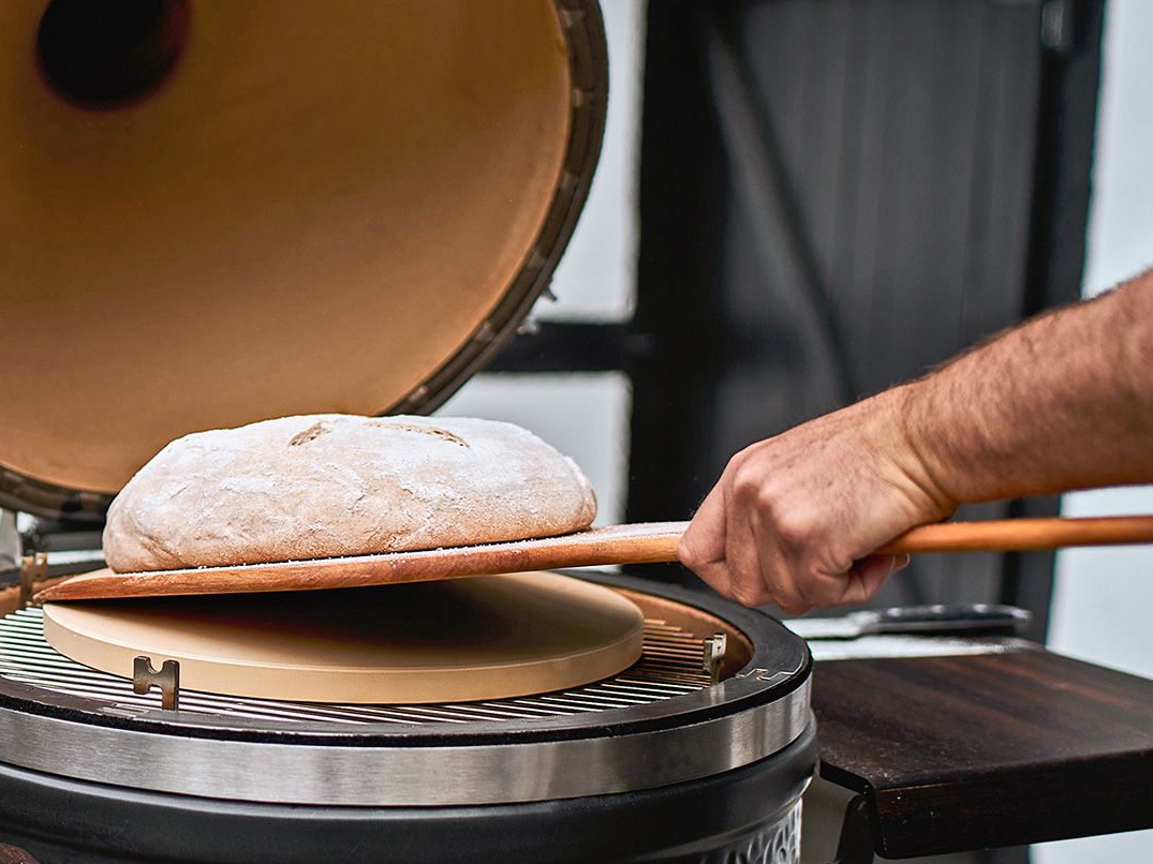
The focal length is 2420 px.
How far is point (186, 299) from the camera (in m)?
1.712
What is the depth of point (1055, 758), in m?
1.493
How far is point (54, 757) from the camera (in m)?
1.289
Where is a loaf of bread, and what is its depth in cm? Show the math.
Location: (341, 491)
Endpoints: (115, 506), (582, 477)
Size in pixels = sqrt((582 - 115)^2 + (506 - 477)^2) = 468 px
True size: about 27.3 cm
Distance = focal length * true size / size in pixels = 2420 * 27.3 / 468 = 141.2 cm
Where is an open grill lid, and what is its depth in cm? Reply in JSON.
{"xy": [193, 121], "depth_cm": 169.5}
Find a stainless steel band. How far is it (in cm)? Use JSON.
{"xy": [340, 761], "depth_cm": 125.0}
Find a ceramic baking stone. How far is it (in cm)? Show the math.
Location: (367, 638)
Endpoints: (48, 642), (642, 638)
Size in pixels = sqrt((642 - 48)^2 + (642 - 638)^2) = 594 px
True size: about 35.8 cm
Distance = focal length * true size / size in pixels = 2420 * 35.8 / 594 = 145.9 cm
